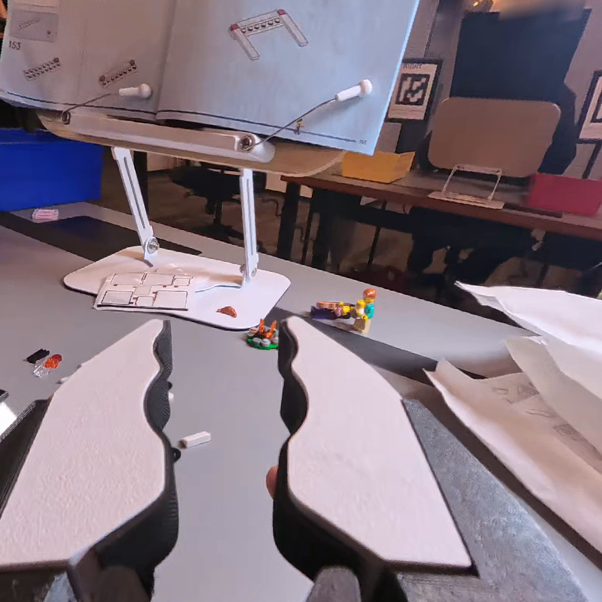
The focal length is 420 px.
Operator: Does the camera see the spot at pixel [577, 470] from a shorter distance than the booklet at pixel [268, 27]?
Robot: Yes
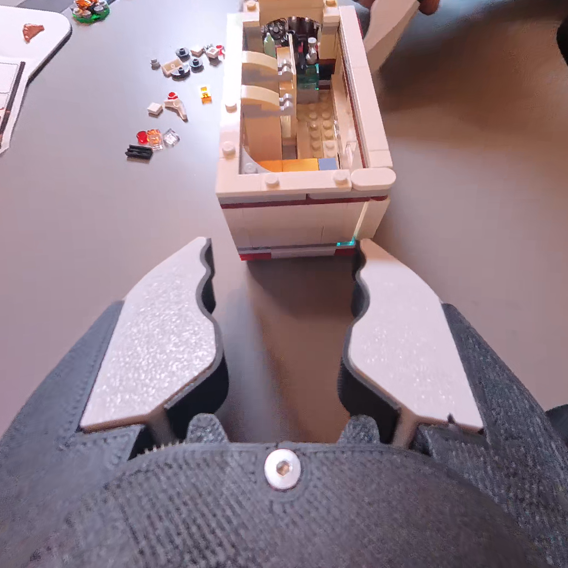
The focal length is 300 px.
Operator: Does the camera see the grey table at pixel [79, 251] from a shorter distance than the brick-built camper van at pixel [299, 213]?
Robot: No
